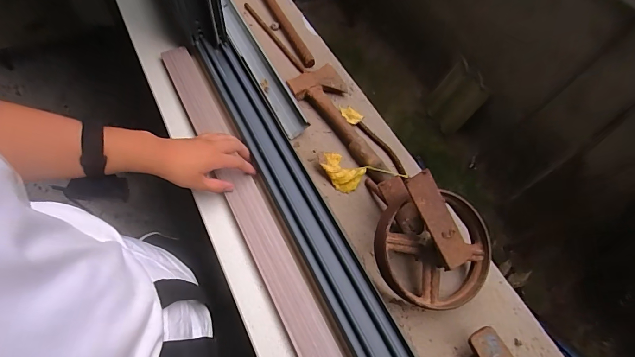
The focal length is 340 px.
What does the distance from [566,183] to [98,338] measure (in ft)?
7.701

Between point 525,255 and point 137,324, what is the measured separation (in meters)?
2.347

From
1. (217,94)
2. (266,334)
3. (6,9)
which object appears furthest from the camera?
(6,9)

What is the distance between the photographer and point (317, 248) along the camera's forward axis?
541 millimetres

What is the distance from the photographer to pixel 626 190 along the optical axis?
5.622ft

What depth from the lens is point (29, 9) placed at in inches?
64.14

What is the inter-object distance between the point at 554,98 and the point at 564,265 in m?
0.959

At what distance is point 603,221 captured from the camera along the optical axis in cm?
180.6

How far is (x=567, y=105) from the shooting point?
195.0cm

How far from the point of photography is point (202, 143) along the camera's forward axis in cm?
52.5

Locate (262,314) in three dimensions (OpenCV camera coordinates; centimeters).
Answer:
(-8.0, 19.5, 49.1)

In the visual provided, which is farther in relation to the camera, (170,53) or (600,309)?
(600,309)

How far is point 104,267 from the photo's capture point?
0.311 m

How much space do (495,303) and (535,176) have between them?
192.8 centimetres

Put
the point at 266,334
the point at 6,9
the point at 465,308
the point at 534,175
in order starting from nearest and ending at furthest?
the point at 266,334, the point at 465,308, the point at 6,9, the point at 534,175

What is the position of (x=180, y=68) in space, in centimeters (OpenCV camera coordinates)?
(-27.9, -22.2, 69.3)

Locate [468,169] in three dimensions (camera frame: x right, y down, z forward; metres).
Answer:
(1.093, -0.062, 2.475)

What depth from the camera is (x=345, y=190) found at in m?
0.616

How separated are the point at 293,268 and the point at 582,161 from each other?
6.761ft

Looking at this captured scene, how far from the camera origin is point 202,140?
53.3 centimetres

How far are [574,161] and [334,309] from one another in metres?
2.049

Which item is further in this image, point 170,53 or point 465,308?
point 170,53

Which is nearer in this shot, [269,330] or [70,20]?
[269,330]
